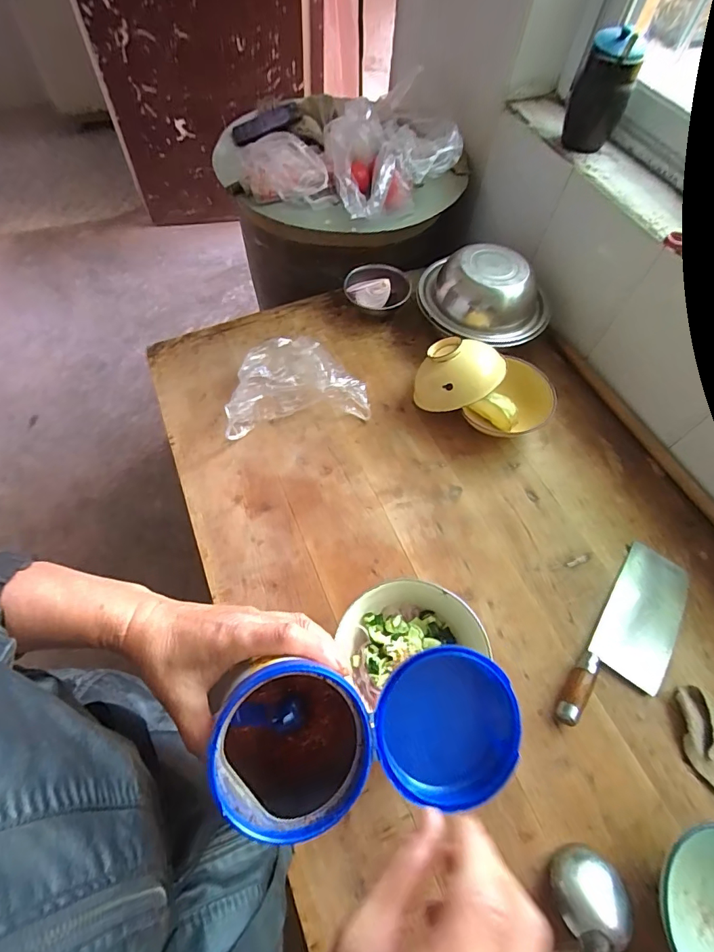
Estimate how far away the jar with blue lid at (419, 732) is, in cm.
32.8
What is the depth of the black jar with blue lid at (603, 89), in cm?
83.8
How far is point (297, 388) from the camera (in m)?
0.851
